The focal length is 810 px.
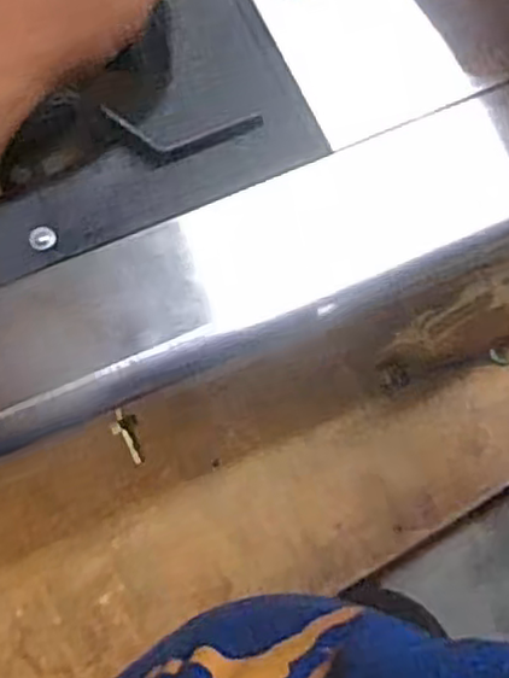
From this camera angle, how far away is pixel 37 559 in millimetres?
633

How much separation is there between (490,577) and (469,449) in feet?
2.876

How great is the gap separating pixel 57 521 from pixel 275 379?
0.674 ft

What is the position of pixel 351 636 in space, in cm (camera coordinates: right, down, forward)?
(4.2, 13.4, 39.8)

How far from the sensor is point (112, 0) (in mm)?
326

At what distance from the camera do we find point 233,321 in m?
0.688

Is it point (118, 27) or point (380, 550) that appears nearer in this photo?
point (118, 27)

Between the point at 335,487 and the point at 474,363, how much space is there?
6.13 inches

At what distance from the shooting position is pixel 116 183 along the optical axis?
398 millimetres

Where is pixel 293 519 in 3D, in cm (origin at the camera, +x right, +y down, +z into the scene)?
(2.8, 13.9, 66.7)

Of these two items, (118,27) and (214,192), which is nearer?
(118,27)

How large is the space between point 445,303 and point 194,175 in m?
0.360

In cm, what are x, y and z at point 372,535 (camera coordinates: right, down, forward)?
(8.8, 14.9, 66.8)

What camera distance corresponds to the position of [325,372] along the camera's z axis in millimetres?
682

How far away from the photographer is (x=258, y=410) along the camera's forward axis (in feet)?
2.225

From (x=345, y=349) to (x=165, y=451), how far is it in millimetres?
168

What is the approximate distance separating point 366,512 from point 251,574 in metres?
0.101

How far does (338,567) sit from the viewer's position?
0.664m

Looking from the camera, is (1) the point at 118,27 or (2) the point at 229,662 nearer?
(1) the point at 118,27

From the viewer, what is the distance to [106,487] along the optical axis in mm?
650

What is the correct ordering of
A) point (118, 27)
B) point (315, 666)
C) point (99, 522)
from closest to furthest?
point (118, 27)
point (315, 666)
point (99, 522)

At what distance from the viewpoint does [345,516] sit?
2.190ft

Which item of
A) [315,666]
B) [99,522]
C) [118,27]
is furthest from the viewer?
[99,522]
